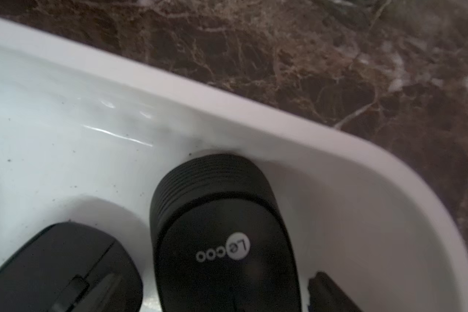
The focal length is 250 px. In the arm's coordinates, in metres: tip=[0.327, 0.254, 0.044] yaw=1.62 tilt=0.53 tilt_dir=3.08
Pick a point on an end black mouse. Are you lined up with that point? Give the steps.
End black mouse: at (225, 251)
Going straight down, the gripper lands at: (214, 289)
Gap right in the image ≈ 0.004 m
Gap up in the image ≈ 0.015 m
Image right, in the arm's axes = (cos(yaw), sin(yaw)) = (cos(1.62), sin(1.62)) = (-0.049, 0.999)
Image up, in the arm's axes = (-sin(yaw), cos(yaw)) = (-0.999, -0.049)
Move = gap right × image right + gap up × image up = 0.004 × (-0.049, 0.999) + 0.015 × (-0.999, -0.049) = (-0.015, 0.003) m
New position = tip + move = (0.327, 0.254) + (-0.015, 0.003) = (0.312, 0.257) m
Length of the move = √((-0.015)² + 0.003²) = 0.015 m
Lined up (within 0.02 m)? 0.015 < 0.02, so yes
